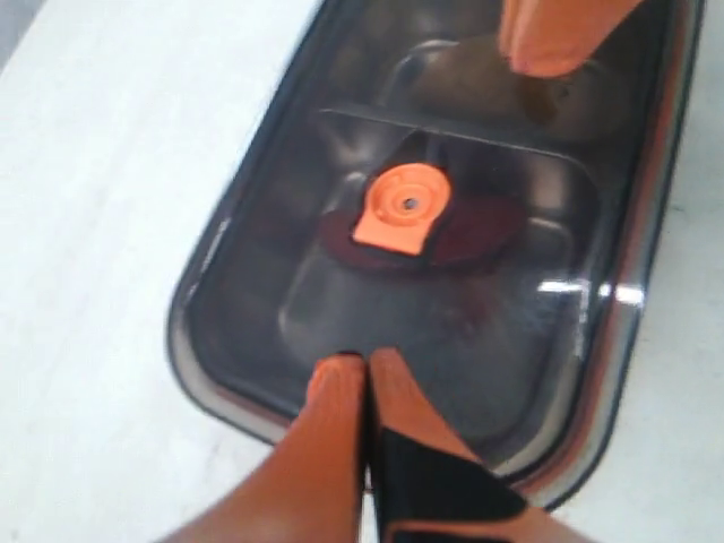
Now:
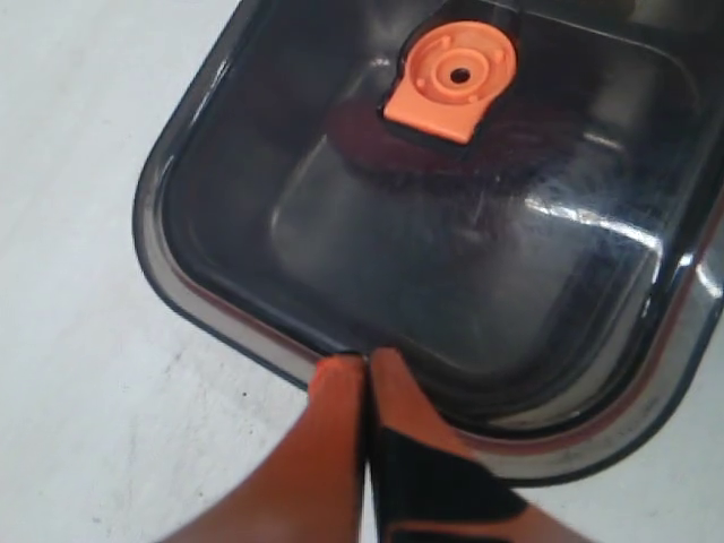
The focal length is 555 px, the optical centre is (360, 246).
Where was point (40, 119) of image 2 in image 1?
[78, 256]
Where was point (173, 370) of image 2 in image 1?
[211, 463]
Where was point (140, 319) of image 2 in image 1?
[179, 421]
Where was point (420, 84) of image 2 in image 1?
[380, 213]
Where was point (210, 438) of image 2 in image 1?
hidden
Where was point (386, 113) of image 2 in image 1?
[355, 238]
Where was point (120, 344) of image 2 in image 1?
[164, 445]
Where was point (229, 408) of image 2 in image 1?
hidden
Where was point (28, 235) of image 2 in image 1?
[77, 358]
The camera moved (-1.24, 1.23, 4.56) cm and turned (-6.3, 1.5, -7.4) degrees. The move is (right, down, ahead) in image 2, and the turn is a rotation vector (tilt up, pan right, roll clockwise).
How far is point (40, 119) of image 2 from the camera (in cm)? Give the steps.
Same point in image 1: (78, 256)
Lens distortion: small
With the camera's turn undone = (78, 256) rotated by (6.3, -1.5, 7.4) degrees = (62, 156)
Disparity in y = 156 - 119 = 37 px
Pixels from centre = 156 - 246 = -90 px
Depth = (focal length × move down - pixels from centre × move ahead) / disparity = (555 × 1.23 - (-90) × 4.56) / 37 = (682.65 - (-410.4)) / 37 = 1093.05 / 37 = 29.5 cm
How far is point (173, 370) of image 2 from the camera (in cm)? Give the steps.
Same point in image 1: (211, 463)
Lens distortion: small
With the camera's turn undone = (211, 463) rotated by (6.3, -1.5, 7.4) degrees = (178, 376)
Disparity in y = 376 - 370 = 6 px, too small to triangulate
Depth ≈ 23.4 cm
